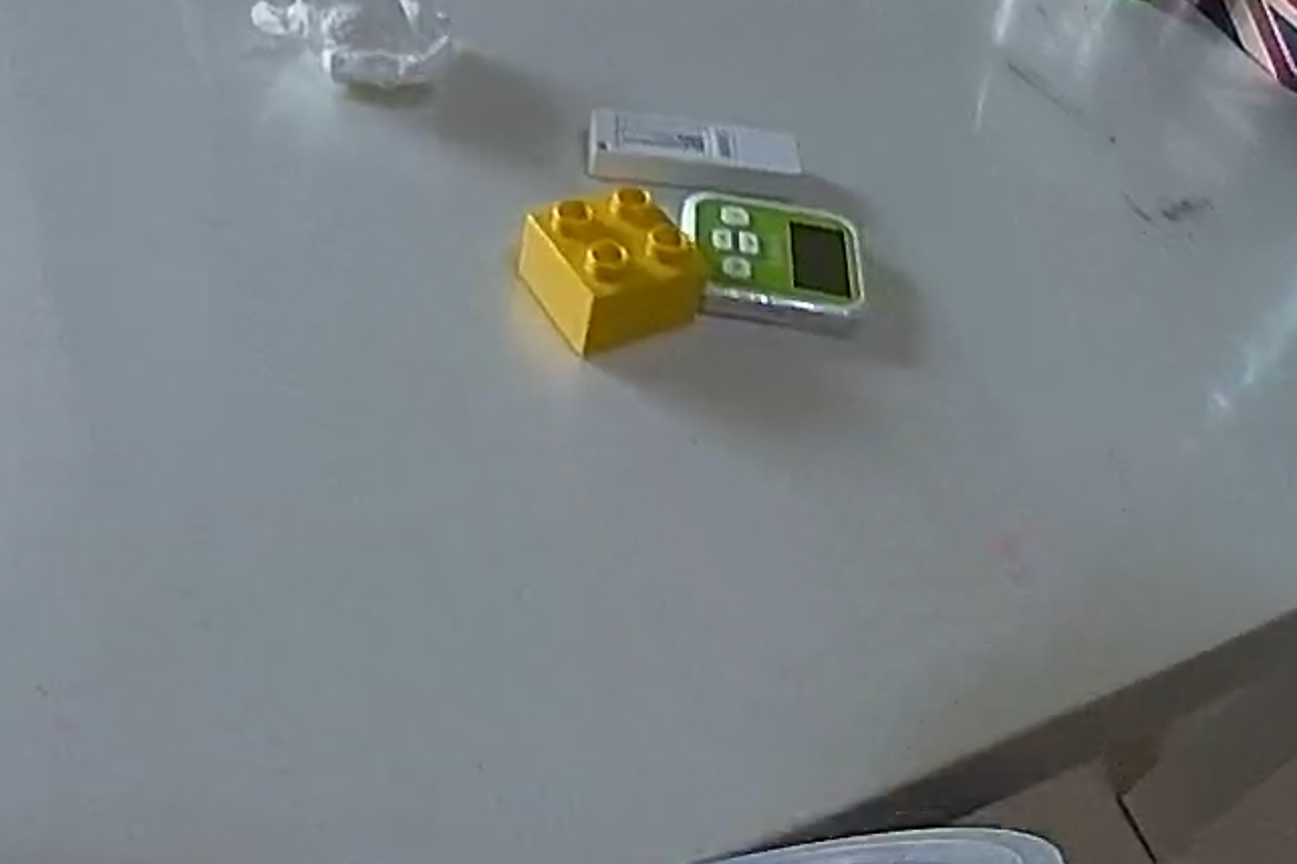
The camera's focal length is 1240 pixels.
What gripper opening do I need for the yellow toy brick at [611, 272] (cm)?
3.7
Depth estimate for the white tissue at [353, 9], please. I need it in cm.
29.6
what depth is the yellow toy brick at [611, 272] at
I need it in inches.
10.3
